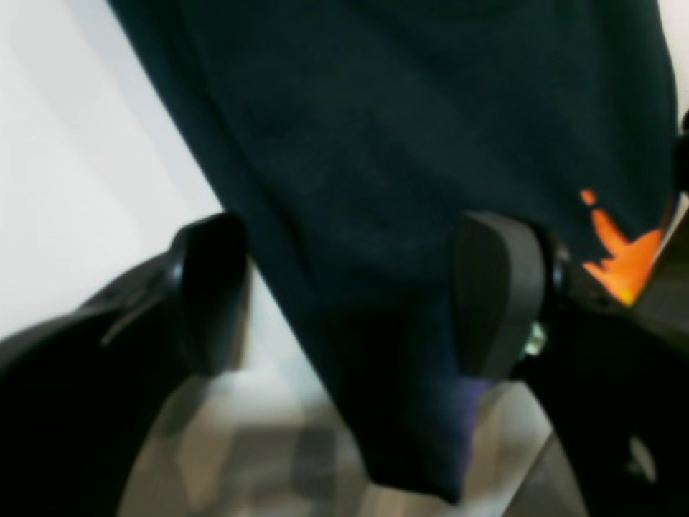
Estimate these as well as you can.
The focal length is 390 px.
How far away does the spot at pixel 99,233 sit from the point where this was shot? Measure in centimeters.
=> ~10.6cm
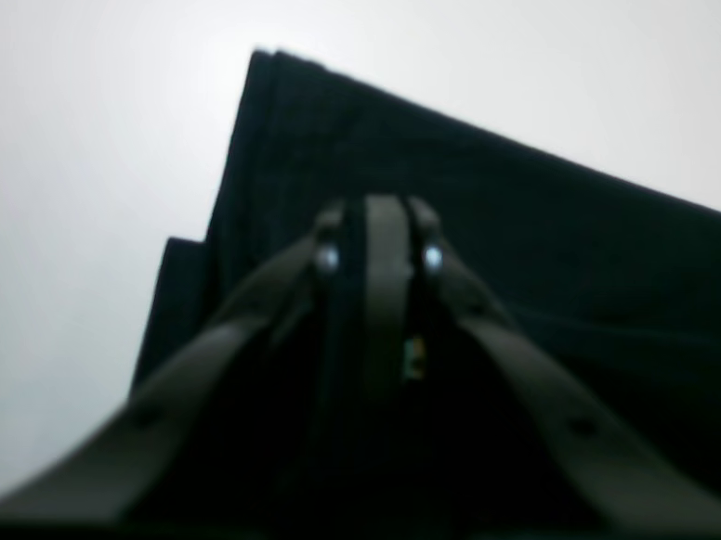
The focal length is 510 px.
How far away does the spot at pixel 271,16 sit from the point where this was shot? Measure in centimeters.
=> ~18.2cm
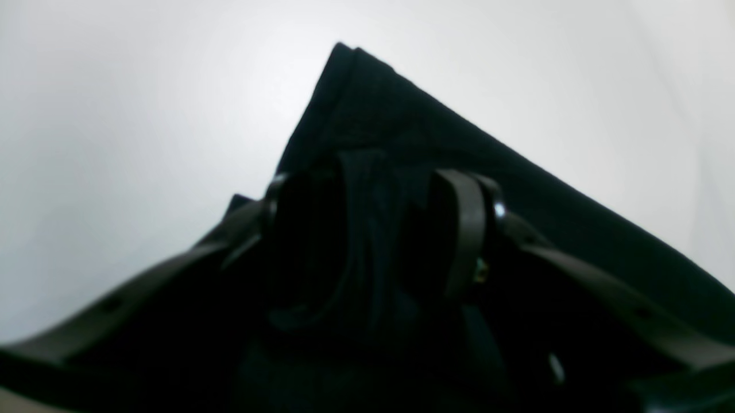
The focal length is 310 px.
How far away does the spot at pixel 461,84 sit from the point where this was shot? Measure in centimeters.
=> ~14.8cm
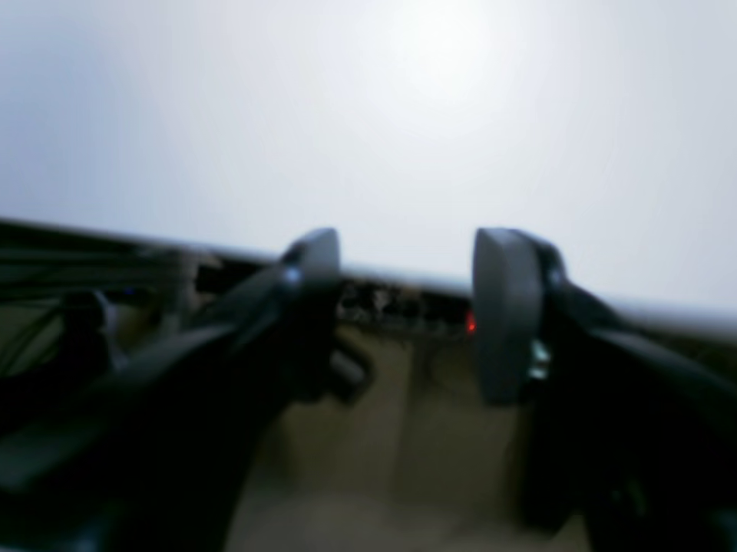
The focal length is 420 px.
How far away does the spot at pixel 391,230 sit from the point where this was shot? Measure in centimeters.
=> ~15.2cm
